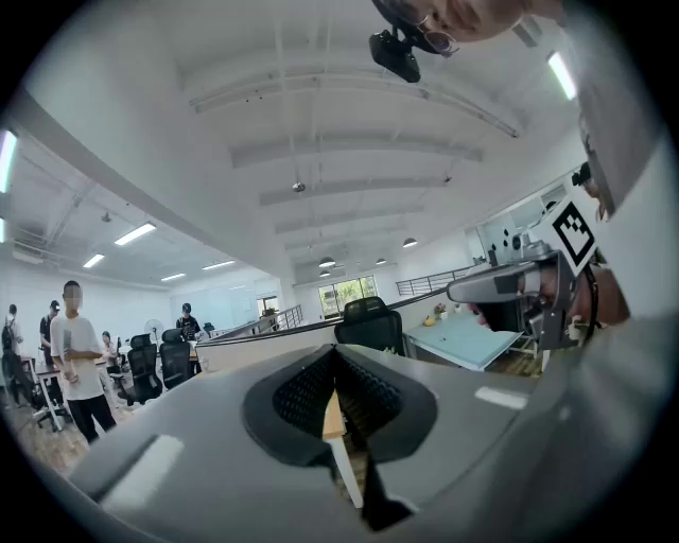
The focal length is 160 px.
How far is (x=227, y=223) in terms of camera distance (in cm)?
203.7

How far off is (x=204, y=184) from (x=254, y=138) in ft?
3.875

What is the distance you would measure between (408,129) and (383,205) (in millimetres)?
2853

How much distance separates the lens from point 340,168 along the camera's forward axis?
3.228 m

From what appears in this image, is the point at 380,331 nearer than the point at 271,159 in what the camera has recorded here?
Yes

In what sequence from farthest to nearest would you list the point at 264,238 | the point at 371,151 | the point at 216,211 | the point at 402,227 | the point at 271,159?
the point at 402,227
the point at 264,238
the point at 371,151
the point at 271,159
the point at 216,211

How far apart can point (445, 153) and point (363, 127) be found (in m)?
2.078

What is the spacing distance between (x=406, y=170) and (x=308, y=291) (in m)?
5.575

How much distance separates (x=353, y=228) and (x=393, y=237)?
2137 mm

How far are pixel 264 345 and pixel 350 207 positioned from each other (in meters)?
4.667

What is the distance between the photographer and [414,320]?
4.590 feet

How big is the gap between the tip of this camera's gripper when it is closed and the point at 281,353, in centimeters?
135.9

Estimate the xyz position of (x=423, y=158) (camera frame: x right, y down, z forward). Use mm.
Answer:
(2135, -2744, 3188)

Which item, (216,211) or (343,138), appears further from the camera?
(343,138)

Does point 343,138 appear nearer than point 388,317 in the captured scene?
No

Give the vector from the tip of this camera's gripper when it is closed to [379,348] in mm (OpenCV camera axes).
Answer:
(315, 547, 1021)

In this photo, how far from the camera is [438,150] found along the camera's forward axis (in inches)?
106.41

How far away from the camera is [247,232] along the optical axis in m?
2.791

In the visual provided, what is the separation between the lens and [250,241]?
9.621 feet

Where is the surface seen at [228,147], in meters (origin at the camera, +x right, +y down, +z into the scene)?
(-1.733, -1.960, 1.903)

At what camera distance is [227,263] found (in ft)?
15.808

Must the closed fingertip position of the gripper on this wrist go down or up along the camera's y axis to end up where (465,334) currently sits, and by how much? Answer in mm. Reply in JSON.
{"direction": "down", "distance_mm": 402}

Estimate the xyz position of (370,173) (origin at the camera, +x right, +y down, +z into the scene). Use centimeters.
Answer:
(84.3, -240.7, 359.2)

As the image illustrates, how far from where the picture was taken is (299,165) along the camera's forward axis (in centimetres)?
282.6

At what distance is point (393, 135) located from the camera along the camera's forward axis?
2391mm

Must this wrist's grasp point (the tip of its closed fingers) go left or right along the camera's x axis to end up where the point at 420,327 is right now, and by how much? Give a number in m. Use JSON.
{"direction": "right", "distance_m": 0.769}

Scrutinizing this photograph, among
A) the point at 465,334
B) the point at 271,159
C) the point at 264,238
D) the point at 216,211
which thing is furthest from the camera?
the point at 264,238
